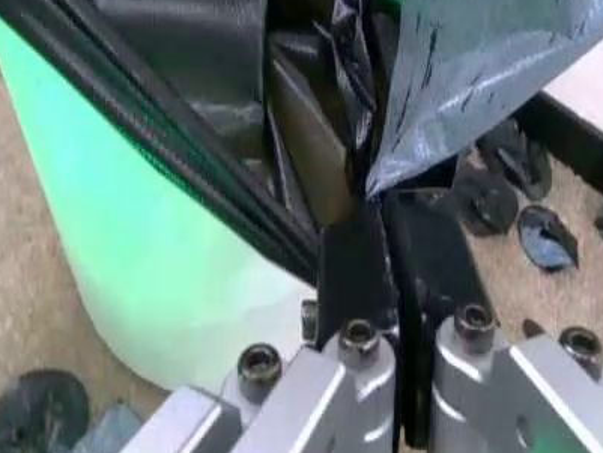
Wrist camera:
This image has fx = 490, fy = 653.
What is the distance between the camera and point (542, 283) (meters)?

0.47 m

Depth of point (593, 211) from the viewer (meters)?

0.53 m

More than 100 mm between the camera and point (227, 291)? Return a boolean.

true

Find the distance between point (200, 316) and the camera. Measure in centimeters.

27 cm

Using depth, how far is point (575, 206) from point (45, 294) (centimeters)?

52 cm

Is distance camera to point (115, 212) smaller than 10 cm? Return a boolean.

false

